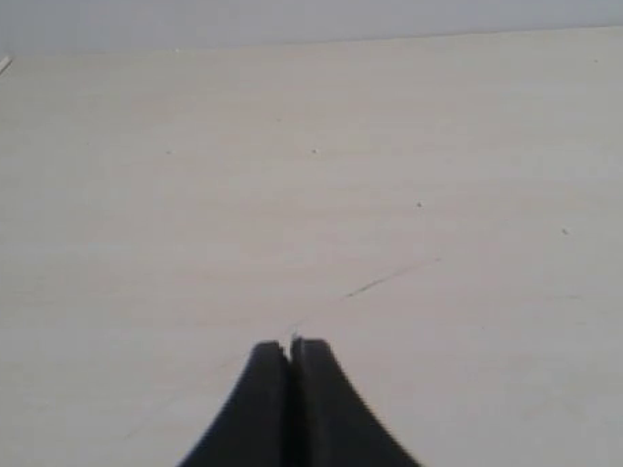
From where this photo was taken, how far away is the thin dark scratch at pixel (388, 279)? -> 38.8 centimeters
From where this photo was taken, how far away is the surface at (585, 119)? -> 51.0 centimeters
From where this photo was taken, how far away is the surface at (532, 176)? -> 45.8 centimeters
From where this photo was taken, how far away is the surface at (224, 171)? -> 48.9 centimeters
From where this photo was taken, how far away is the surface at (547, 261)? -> 39.0 centimeters
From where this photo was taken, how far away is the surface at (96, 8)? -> 64.6 centimeters
